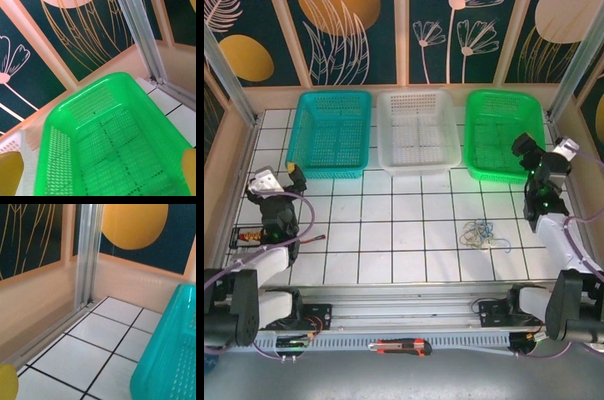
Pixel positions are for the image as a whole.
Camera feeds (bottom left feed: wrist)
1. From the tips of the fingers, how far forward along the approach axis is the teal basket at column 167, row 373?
Measured along the approach axis, the fingertips are short of the teal basket at column 167, row 373 by 19.3 cm.
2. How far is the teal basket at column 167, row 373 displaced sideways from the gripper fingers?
The side offset from the fingertips to the teal basket at column 167, row 373 works out to 7.1 cm right.
